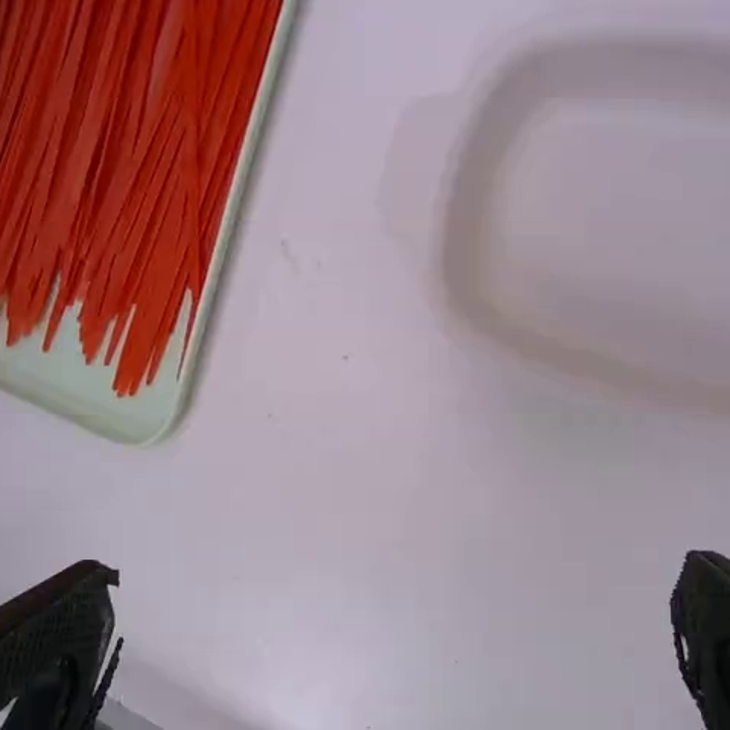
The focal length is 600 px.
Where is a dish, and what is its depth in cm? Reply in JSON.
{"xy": [665, 244], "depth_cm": 25.6}
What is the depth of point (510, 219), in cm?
27.4
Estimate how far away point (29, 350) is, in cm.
35.0
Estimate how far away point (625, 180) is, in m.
0.259
